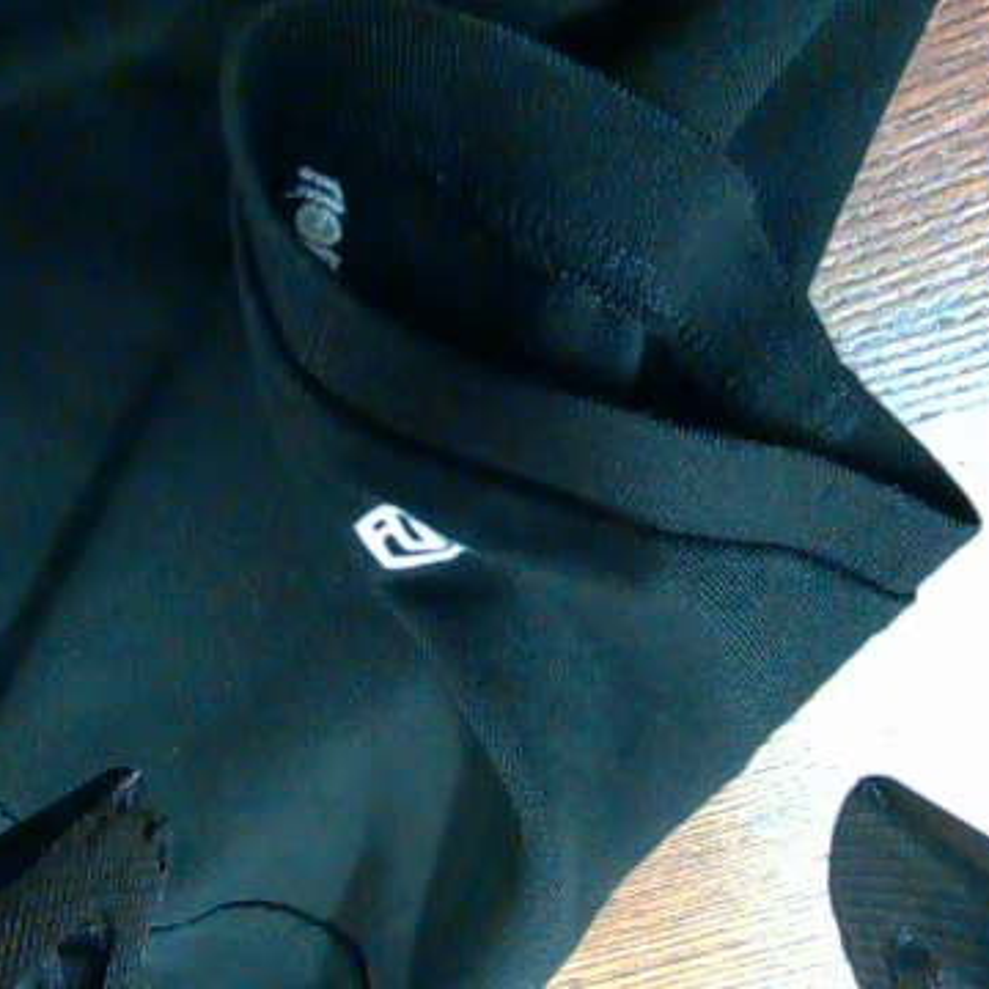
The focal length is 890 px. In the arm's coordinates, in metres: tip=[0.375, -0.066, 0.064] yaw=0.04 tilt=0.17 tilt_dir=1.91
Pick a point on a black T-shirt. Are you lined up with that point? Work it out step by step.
Black T-shirt: at (476, 581)
Where the gripper would land: (508, 657)
Offset right in the image ≈ -0.005 m
Offset up in the image ≈ 0.012 m
Image right, in the arm's axes = (cos(yaw), sin(yaw)) = (cos(0.04), sin(0.04)) = (0.999, 0.040)
Image up, in the arm's axes = (-sin(yaw), cos(yaw)) = (-0.040, 0.999)
Move = offset right × image right + offset up × image up = -0.005 × (0.999, 0.040) + 0.012 × (-0.040, 0.999) = (-0.005, 0.012) m
Goal = tip + move = (0.375, -0.066) + (-0.005, 0.012) = (0.370, -0.054) m
Length of the move = √((-0.005)² + 0.012²) = 0.013 m
Lined up (within 0.02 m)? 0.013 < 0.02, so yes
